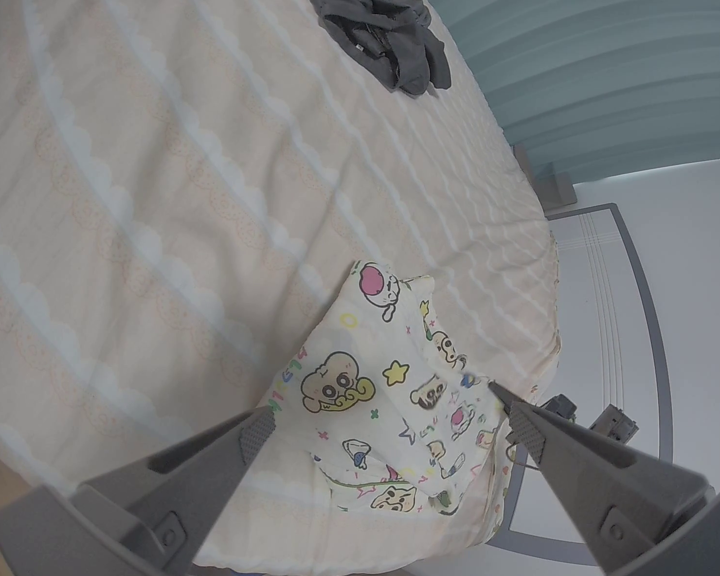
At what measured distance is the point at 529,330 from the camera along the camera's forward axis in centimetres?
46.8

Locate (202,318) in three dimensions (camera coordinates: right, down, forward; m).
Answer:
(-0.100, 0.019, 0.147)

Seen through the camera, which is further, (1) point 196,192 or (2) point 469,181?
(2) point 469,181

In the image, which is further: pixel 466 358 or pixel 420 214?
pixel 466 358

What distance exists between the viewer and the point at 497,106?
105.1 cm

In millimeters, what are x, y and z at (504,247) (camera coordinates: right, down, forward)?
(344, -98, 539)

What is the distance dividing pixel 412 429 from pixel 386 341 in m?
0.08

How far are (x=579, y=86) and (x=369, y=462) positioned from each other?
1.65 metres

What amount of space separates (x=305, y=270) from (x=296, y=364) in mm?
76

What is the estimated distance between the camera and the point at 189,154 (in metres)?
0.15

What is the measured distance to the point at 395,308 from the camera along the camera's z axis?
0.20 metres

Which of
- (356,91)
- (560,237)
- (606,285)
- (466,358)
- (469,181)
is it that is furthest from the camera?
(560,237)

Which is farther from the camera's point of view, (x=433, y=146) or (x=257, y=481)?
(x=433, y=146)

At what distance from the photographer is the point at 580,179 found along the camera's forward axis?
44.23 inches

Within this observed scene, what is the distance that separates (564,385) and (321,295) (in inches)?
33.12

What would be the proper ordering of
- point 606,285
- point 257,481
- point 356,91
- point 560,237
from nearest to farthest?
point 257,481 → point 356,91 → point 606,285 → point 560,237

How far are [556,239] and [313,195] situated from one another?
1.27 m

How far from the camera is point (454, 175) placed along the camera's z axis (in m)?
0.43

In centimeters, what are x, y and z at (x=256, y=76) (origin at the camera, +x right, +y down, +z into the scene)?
(-9.9, -18.9, 18.0)

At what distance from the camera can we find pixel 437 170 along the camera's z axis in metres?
0.39

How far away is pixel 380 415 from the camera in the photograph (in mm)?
172

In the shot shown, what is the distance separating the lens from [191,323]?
0.467ft

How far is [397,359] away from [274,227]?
140mm
